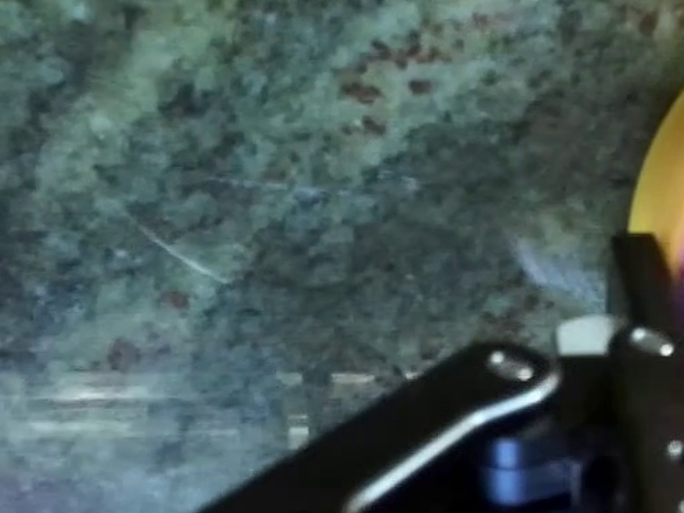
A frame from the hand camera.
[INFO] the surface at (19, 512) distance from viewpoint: 8 inches
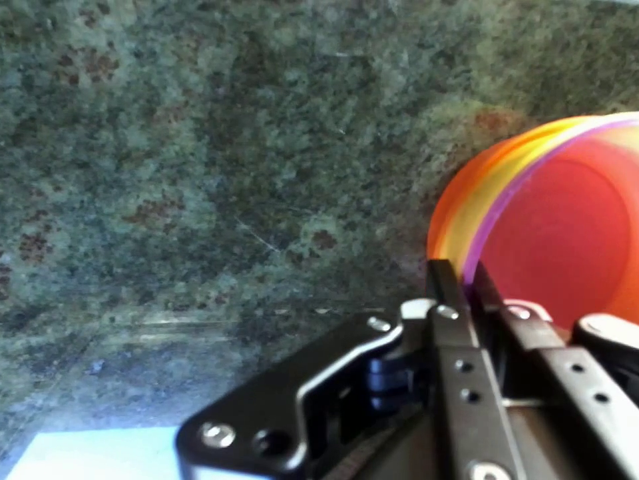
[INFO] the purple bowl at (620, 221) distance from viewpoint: 8 inches
